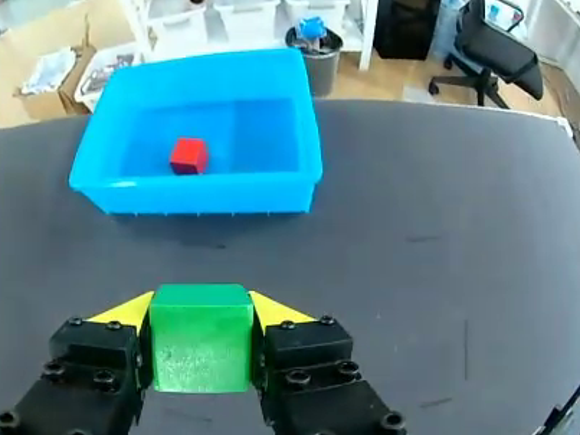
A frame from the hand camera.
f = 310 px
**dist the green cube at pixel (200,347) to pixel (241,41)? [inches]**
57.3

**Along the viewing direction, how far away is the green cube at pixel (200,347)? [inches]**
3.4

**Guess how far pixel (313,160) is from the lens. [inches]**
9.1

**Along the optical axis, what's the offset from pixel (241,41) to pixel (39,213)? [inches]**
-38.0

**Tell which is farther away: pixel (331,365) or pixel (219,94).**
pixel (219,94)

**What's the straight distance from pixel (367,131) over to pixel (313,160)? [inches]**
5.4

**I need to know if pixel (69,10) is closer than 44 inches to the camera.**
no

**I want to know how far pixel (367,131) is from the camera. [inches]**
13.2

